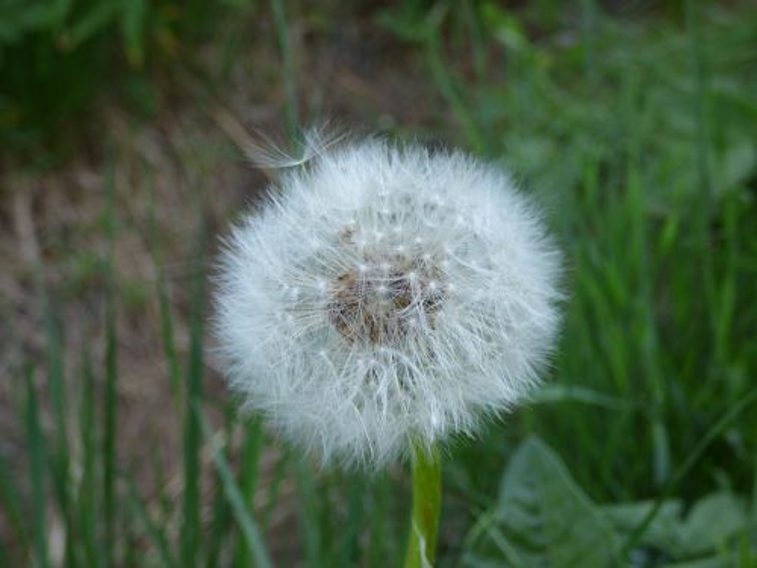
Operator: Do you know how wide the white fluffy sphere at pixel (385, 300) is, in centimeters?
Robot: 4.6 cm
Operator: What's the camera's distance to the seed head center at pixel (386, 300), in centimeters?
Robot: 20.4 cm
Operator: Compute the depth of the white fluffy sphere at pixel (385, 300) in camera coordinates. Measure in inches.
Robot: 8.0 in
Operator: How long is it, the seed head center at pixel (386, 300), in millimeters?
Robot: 15 mm
